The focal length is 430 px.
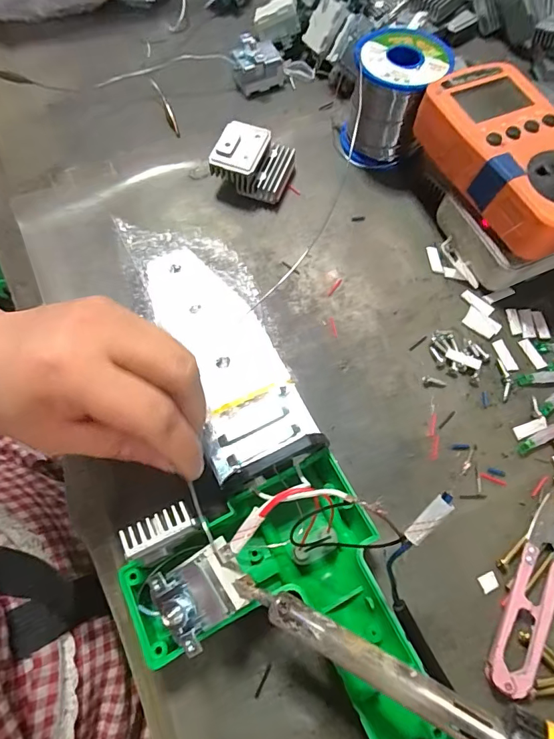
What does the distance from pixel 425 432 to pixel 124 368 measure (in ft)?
0.565

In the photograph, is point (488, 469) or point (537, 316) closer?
point (488, 469)

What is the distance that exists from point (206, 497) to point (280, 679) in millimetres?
94

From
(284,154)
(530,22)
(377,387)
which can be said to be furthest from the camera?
(530,22)

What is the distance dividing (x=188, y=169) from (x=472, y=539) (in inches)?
12.09

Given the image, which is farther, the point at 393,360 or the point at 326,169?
the point at 326,169

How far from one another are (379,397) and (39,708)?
0.252m

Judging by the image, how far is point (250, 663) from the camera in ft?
0.684

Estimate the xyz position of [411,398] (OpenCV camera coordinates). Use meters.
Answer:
(0.081, 0.018, 0.260)

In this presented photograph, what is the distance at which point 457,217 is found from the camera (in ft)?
0.924

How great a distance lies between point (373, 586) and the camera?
0.199 meters

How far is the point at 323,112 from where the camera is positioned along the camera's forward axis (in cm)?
35.1

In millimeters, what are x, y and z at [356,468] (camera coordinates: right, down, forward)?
(46, 57, 247)

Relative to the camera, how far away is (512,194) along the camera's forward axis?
0.240 m

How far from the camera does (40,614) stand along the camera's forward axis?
0.799 feet

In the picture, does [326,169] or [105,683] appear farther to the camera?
[326,169]

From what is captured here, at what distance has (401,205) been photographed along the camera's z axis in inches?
12.50

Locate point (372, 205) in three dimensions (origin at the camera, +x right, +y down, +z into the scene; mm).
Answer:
(71, -121, 318)

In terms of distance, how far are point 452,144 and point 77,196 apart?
0.253 m

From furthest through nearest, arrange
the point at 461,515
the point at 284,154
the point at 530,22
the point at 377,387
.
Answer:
the point at 530,22 → the point at 284,154 → the point at 377,387 → the point at 461,515

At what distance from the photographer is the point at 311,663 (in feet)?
0.690

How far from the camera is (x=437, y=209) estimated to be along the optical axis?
29.8 centimetres

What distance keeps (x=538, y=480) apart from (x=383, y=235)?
7.29 inches
